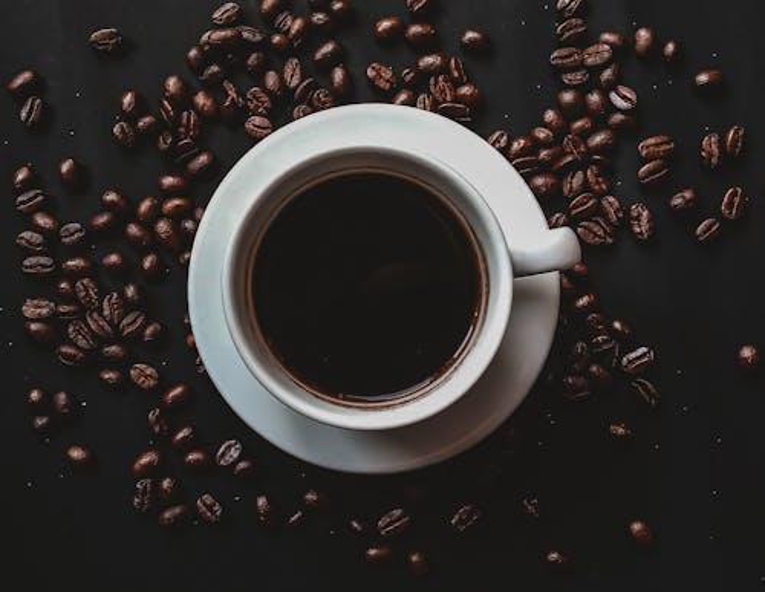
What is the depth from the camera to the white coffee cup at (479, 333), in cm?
43.8
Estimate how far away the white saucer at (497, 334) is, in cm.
46.3
